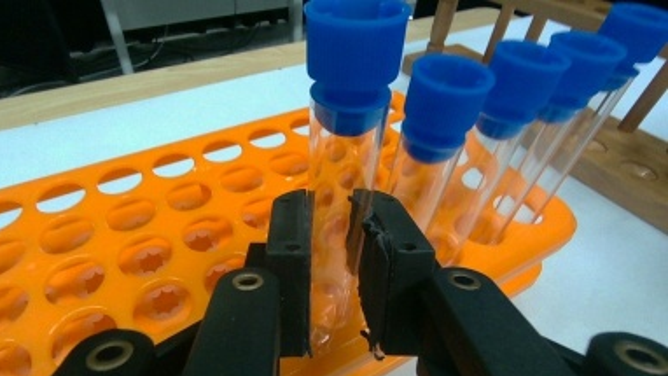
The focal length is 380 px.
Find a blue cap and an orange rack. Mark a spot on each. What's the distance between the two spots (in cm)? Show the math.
Blue cap: pixel (453, 81), depth ≈ 7.8 cm
Orange rack: pixel (83, 252), depth ≈ 13.0 cm
Difference in the image plane ≈ 11.3 cm
Depth difference = 13.0 - 7.8 = 5.2 cm
Straight-line distance = sqrt(difference in the image plane^2 + depth difference^2) = sqrt(11.3^2 + 5.2^2) = 12.4 cm
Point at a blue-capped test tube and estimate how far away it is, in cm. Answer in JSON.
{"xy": [357, 27], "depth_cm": 5.3}
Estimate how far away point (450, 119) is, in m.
0.075
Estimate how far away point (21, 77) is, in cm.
160.4
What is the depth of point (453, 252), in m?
0.113
